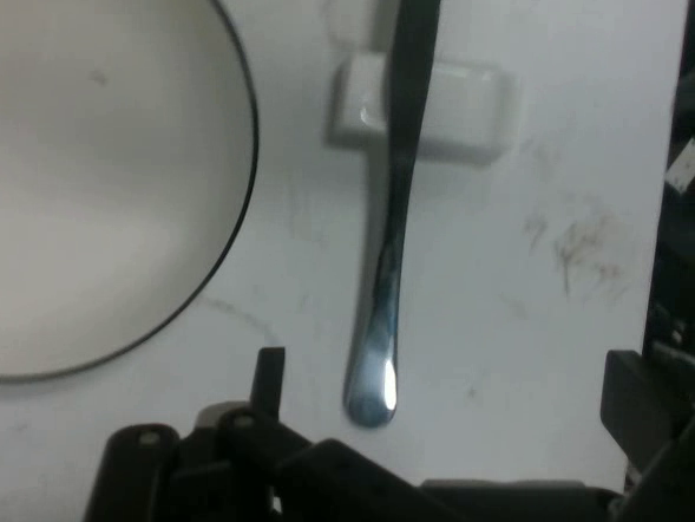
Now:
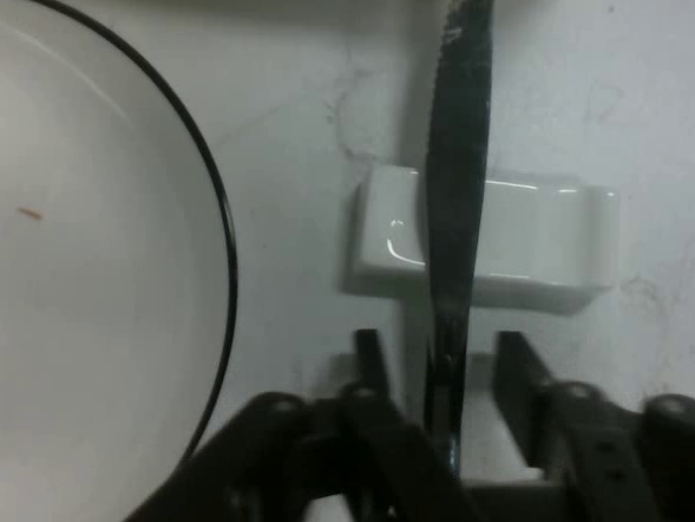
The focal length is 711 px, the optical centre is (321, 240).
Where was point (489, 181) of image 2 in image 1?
[434, 68]
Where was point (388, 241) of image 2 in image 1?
[361, 110]
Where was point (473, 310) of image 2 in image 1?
[417, 162]
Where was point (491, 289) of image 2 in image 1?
[430, 147]
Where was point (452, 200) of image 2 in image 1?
[408, 81]
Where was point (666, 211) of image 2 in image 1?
[558, 94]
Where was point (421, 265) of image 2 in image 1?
[384, 127]
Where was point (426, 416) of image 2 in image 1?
[381, 232]
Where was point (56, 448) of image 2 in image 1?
[124, 247]
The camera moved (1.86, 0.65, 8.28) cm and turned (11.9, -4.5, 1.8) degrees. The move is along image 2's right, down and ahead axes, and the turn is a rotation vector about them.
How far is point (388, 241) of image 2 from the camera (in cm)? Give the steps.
Match in image 1: (361, 110)
Lens distortion: small
Corrected for the turn = (361, 110) rotated by (-11.9, 4.5, -1.8) degrees = (415, 257)
Disparity in x = 415 − 388 = 27 px
Pixels from centre = 415 − 321 = 94 px
Depth = (focal length × move right − pixels from centre × move ahead) / disparity = (711 × 1.86 − 94 × 8.28) / 27 = (1322.46 − 778.32) / 27 = 544.14 / 27 = 20.2 cm
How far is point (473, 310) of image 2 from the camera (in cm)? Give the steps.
Match in image 1: (417, 162)
Lens distortion: small
Corrected for the turn = (417, 162) rotated by (-11.9, 4.5, -1.8) degrees = (474, 306)
Disparity in y = 306 − 310 = -4 px, too small to triangulate
Depth by eye ≈ 21.0 cm
